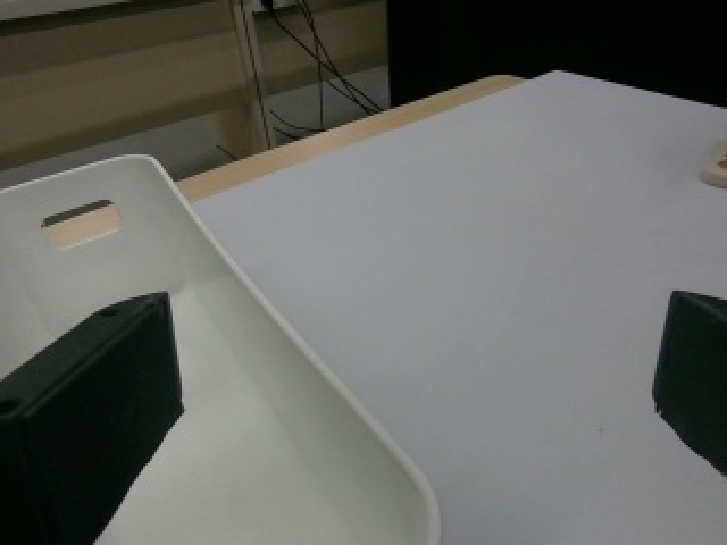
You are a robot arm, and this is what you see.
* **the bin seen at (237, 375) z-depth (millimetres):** 271
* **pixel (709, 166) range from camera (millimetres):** 405
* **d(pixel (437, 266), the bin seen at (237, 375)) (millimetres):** 150
